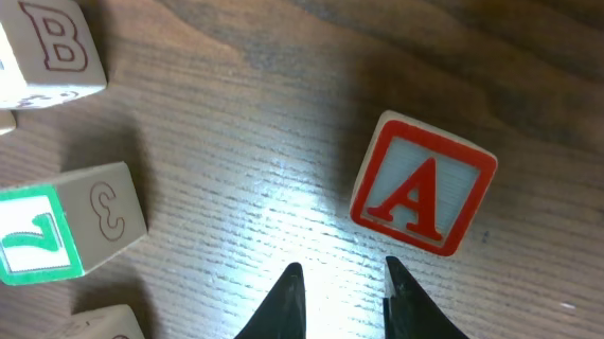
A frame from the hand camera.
* **the block at 427,172 est. width (mm):** 30
* **sensor-to-block at 427,172 distance (mm):** 84
